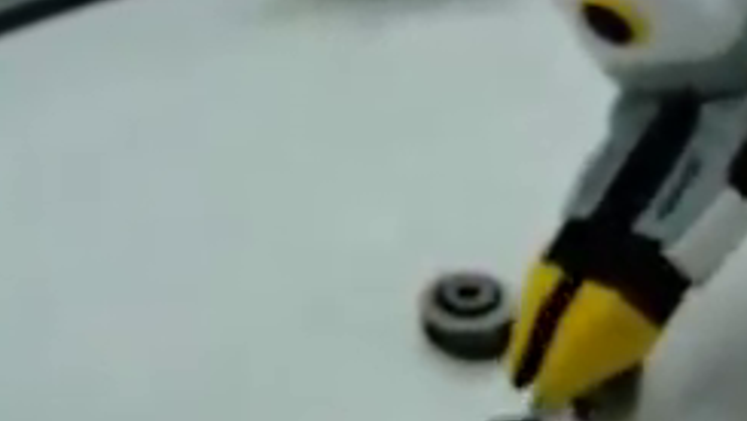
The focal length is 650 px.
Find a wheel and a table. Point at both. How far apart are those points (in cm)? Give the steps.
Wheel: pixel (464, 312), depth ≈ 27.7 cm
Table: pixel (83, 263), depth ≈ 33.2 cm
Offset in the image plane ≈ 22.5 cm
Depth offset = 33.2 - 27.7 = 5.5 cm
Distance = sqrt(offset in the image plane^2 + depth offset^2) = sqrt(22.5^2 + 5.5^2) = 23.2 cm
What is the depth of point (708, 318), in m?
0.301
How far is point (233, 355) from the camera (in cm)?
27.6
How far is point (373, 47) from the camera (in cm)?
68.8
